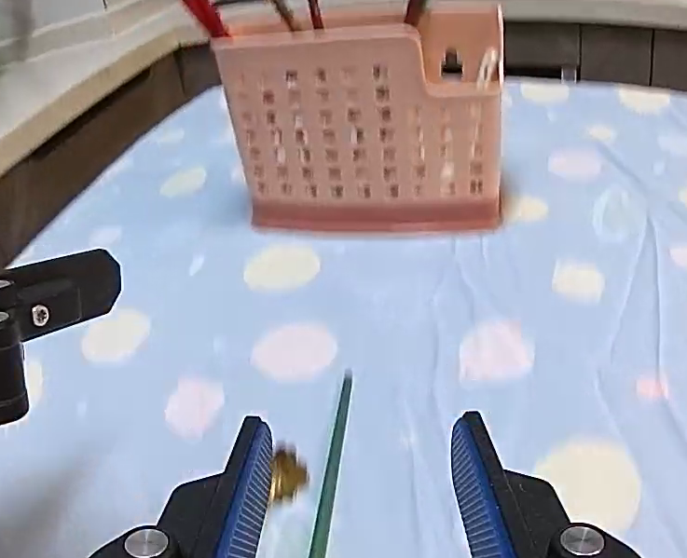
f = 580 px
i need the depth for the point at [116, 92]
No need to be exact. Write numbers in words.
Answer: Eight hundred six millimetres.
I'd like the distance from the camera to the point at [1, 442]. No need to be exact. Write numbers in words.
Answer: Two hundred ninety-four millimetres.
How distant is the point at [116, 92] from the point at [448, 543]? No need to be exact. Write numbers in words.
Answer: Eight hundred six millimetres.
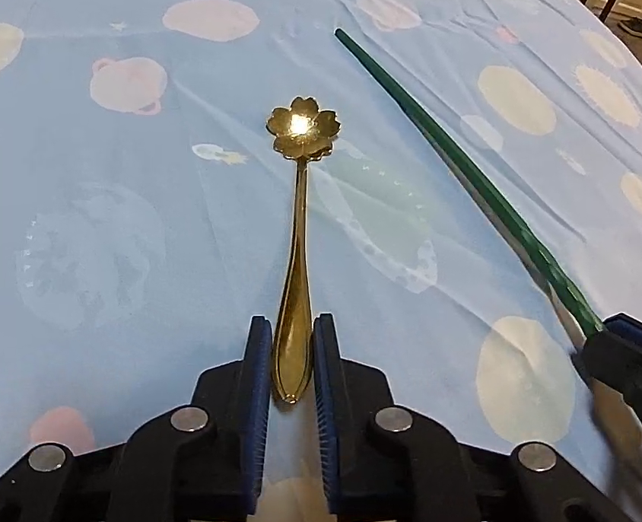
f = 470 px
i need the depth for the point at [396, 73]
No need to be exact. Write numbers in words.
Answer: Two hundred nineteen millimetres.
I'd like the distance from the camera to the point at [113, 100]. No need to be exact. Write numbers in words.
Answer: One hundred seventy millimetres.
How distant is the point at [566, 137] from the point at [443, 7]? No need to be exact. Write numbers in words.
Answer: One hundred twenty-four millimetres.
